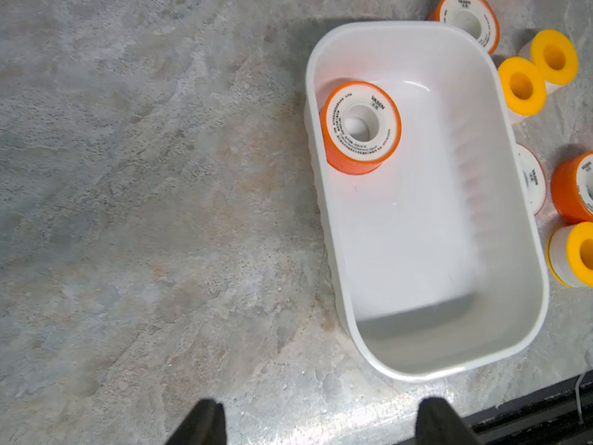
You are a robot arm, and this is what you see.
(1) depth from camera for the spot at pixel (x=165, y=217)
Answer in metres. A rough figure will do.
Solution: Estimated at 0.28 m.
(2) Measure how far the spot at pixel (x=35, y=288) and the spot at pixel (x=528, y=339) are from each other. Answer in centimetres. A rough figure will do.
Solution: Around 35 cm, point to point.
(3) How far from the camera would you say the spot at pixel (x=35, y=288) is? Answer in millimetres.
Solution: About 266 mm from the camera.
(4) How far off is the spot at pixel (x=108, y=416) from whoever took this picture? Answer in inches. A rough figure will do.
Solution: It's roughly 10 in from the lens.
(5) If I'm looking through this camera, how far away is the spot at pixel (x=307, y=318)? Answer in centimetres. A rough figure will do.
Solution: Estimated at 29 cm.
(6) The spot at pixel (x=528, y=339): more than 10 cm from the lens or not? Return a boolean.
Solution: True
